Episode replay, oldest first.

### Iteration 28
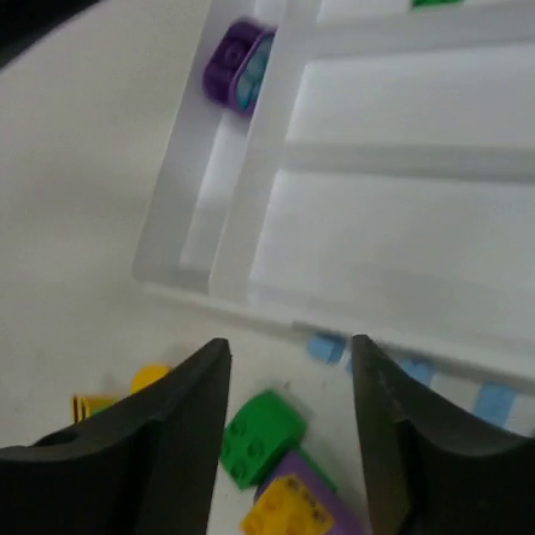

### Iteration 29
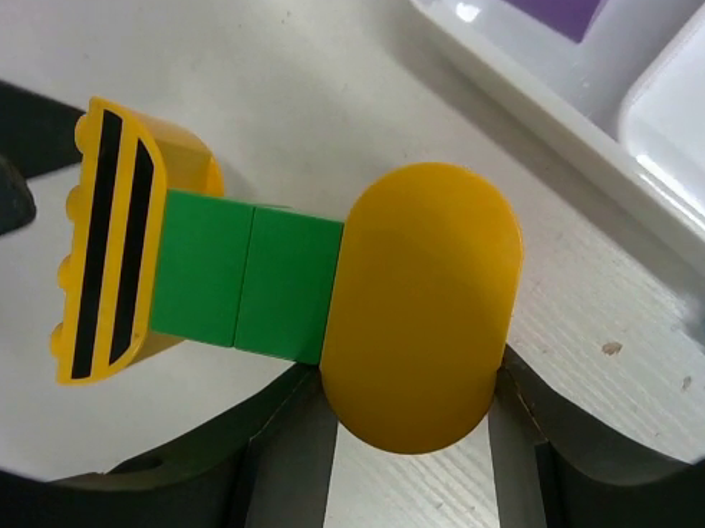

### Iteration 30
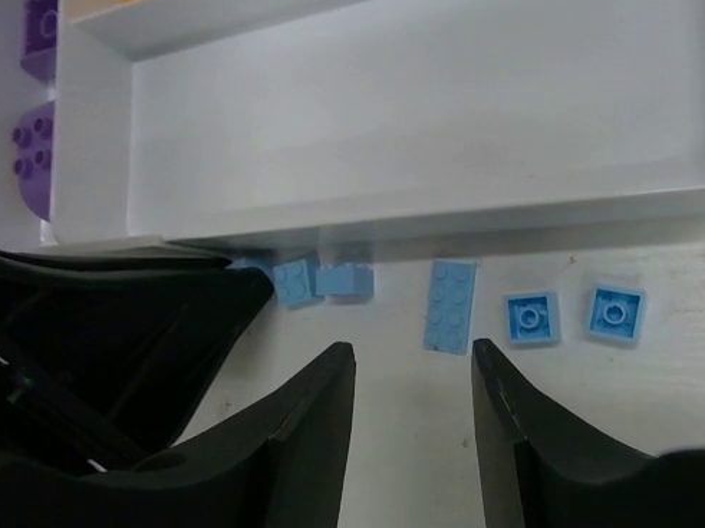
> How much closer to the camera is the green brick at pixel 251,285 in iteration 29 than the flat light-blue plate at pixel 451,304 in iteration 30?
0.082 meters
